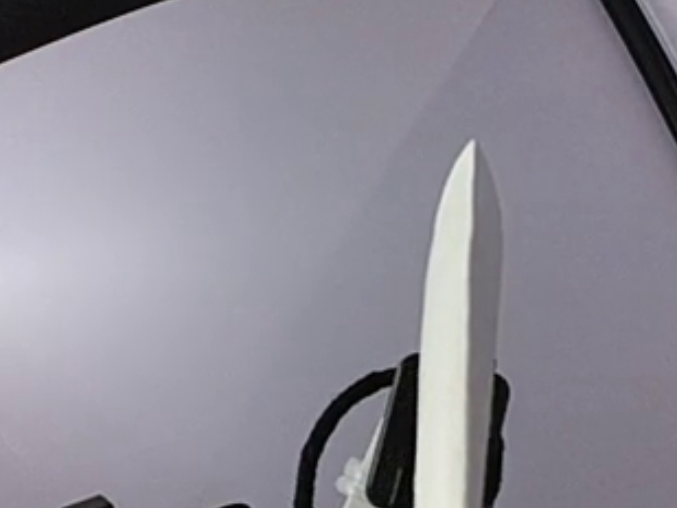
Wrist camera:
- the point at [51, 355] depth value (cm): 71.7
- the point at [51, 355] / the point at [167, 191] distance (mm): 205
